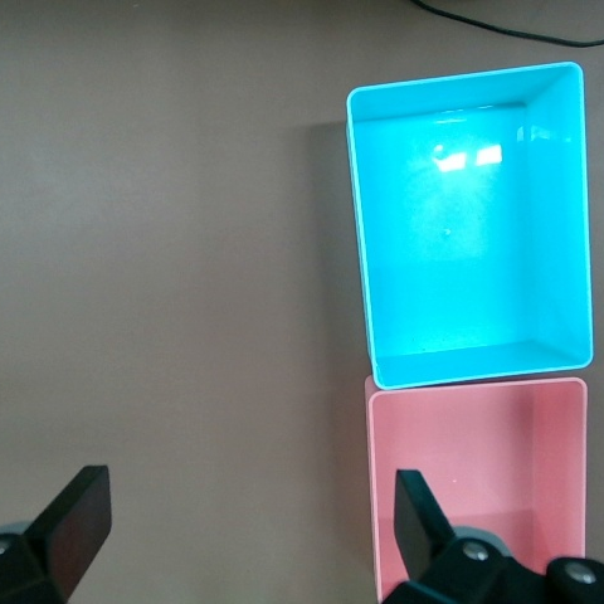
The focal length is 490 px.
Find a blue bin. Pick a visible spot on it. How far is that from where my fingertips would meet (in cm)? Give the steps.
Where the fingertips would meet: pixel (256, 481), depth ≈ 16.4 cm
Blue bin: pixel (468, 169), depth ≈ 59.7 cm
Forward = object depth - fingertip depth = 59.7 - 16.4 = 43.3 cm
Right of the fingertips ≈ 23.2 cm
Down from the fingertips ≈ -22.6 cm
Straight-line distance = sqrt(forward^2 + right^2 + down^2) = sqrt(43.3^2 + 23.2^2 + (-22.6)^2) = 54.1 cm
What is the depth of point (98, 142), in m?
0.60
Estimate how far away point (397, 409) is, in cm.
63.1
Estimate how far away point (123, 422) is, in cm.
64.3
